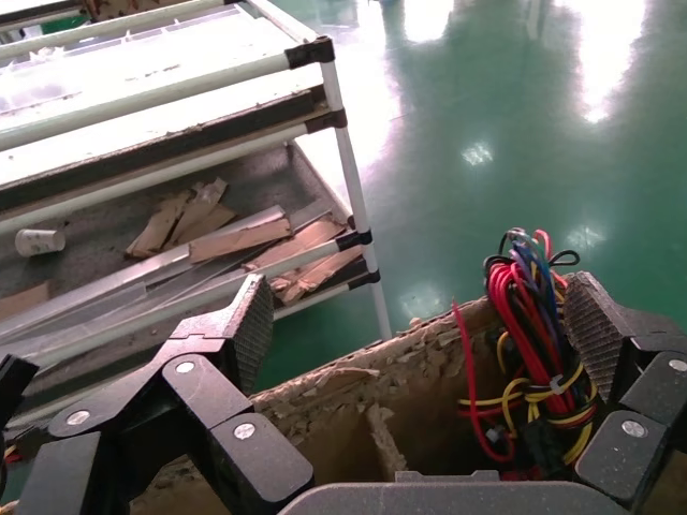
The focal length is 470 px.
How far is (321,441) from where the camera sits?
0.195 meters

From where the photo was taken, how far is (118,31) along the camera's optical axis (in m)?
1.200

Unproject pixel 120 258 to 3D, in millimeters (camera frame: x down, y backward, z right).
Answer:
(2, -1229, -556)

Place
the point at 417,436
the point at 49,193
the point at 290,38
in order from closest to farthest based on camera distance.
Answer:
the point at 417,436
the point at 49,193
the point at 290,38

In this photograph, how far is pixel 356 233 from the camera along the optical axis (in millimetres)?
1007

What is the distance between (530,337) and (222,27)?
3.934 ft

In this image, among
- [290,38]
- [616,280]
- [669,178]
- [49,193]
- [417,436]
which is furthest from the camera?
[669,178]

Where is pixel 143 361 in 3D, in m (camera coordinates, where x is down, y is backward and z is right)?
(0.217, -1.017, -0.416)

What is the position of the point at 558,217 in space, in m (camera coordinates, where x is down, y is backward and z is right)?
(-0.135, -1.509, 0.721)

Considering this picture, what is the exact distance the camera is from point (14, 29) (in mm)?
2123

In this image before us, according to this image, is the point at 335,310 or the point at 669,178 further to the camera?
the point at 669,178

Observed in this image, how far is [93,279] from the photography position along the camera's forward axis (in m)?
1.182

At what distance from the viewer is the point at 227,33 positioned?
112.1 centimetres

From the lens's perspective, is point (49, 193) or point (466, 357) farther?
point (49, 193)

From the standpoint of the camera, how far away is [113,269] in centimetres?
119.9

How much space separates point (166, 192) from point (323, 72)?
0.816 m

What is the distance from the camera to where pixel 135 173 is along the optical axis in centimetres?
76.9

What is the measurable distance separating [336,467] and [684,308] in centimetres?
130.4

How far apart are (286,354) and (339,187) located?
0.474 metres

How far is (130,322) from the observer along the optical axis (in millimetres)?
945

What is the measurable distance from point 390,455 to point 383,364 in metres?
0.035

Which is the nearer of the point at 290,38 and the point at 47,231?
the point at 290,38

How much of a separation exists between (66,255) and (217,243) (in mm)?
427
